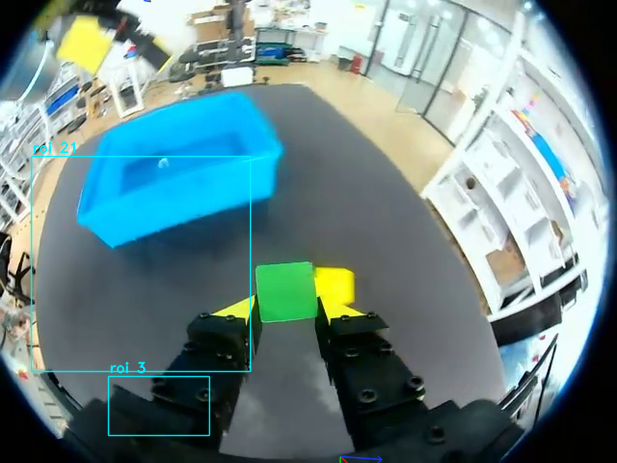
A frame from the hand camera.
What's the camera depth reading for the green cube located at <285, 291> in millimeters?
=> I'd estimate 101mm.
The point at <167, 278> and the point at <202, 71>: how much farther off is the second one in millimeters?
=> About 2123mm.
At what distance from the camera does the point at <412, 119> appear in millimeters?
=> 2145mm.
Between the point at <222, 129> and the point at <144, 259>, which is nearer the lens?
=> It's the point at <144, 259>.
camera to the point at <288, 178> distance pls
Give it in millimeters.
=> About 261mm.
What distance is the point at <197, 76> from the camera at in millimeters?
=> Roughly 2281mm.
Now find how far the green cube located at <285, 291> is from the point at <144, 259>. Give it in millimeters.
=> Somewhere around 181mm.
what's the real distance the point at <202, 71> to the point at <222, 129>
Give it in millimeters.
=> My estimate is 3318mm.
